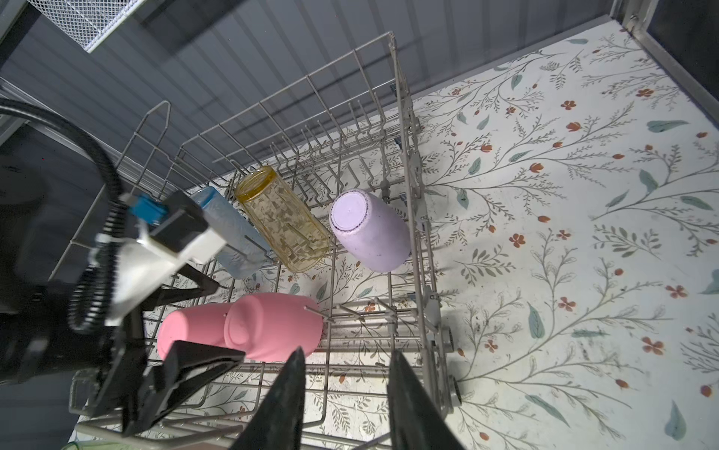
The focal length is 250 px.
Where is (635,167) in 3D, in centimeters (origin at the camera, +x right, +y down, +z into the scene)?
(33.6, -5.7, 29.3)

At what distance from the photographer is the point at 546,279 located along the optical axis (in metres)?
0.285

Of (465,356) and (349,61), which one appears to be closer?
(465,356)

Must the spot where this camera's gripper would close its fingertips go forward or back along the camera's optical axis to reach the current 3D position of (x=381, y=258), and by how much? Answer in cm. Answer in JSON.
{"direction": "forward", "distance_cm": 19.1}

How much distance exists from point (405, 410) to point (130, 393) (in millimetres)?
225

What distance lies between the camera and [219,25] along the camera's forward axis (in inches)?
18.37

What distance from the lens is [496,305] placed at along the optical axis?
0.296 meters

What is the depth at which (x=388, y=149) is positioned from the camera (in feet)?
1.622

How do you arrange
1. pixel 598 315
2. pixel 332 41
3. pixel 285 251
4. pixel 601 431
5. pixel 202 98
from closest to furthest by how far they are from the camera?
1. pixel 601 431
2. pixel 598 315
3. pixel 285 251
4. pixel 332 41
5. pixel 202 98

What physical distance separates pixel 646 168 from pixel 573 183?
6.6cm

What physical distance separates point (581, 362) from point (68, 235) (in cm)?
103.7

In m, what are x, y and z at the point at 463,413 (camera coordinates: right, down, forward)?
(0.122, 0.190, 0.265)

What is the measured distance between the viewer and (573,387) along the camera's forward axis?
23.8cm

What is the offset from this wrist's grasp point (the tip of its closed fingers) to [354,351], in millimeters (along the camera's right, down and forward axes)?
(7, 118, 252)

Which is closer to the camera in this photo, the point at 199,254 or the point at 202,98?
the point at 199,254

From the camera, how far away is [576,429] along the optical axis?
0.738ft

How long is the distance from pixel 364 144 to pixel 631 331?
1.450 feet

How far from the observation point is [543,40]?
46.0cm

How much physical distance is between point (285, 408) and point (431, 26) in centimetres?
55.8

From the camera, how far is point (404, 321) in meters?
0.333

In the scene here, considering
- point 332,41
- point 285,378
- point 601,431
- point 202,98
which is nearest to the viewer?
point 285,378

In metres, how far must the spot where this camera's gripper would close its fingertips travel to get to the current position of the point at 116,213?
0.198

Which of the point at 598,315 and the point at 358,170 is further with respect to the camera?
the point at 358,170

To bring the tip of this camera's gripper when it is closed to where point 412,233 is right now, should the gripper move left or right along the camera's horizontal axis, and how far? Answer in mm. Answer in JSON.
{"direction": "right", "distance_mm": 53}

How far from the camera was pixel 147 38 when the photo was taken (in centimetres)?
49.0

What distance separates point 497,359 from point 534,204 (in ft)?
0.609

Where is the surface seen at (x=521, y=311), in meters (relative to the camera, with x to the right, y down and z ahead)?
(0.194, 0.095, 0.282)
